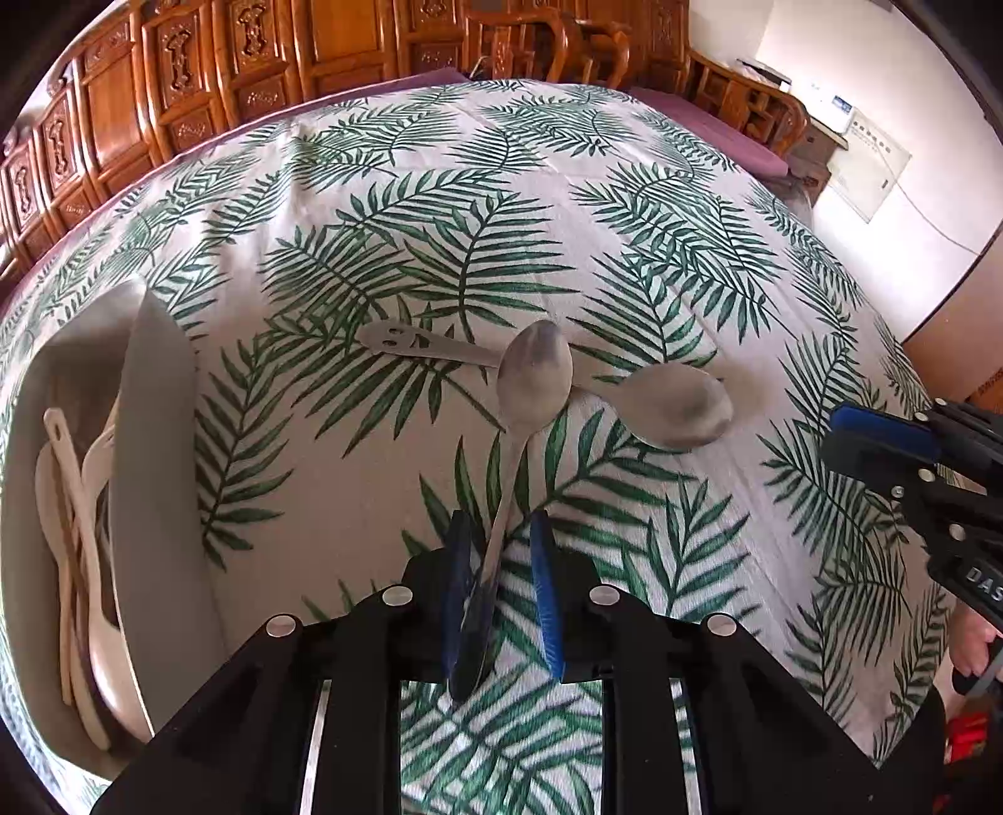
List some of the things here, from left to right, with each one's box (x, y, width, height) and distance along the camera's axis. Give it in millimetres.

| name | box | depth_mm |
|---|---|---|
| metal spoon | [355, 320, 378, 130] | 149 |
| metal spoon | [448, 320, 124, 382] | 148 |

